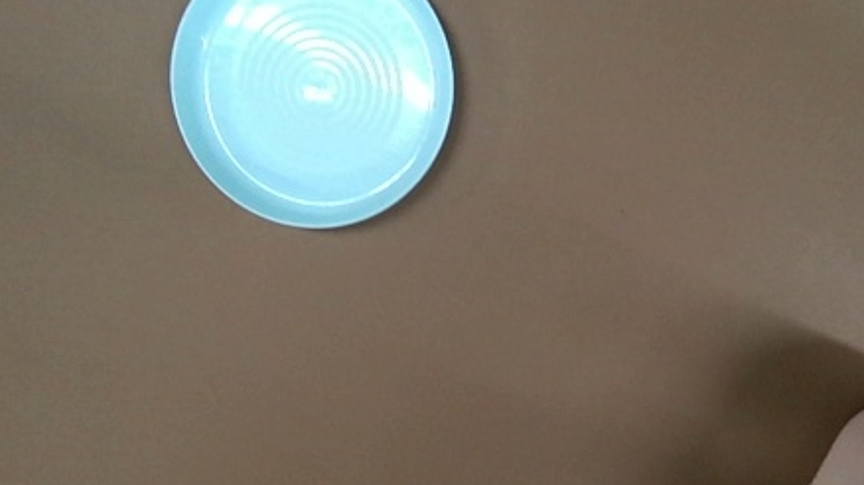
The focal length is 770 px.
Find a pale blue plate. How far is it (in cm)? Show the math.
Position in the image: (310, 79)
Edge pixels: (172, 81), (452, 81)
Size in pixels = 452 - 172 = 280 px
Real size ≈ 18.3 cm
Depth = focal length * real size / size in pixels = 770 * 18.3 / 280 = 50.3 cm
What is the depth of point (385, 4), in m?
0.50
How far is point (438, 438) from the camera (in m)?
0.55
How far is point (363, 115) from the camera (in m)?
0.51
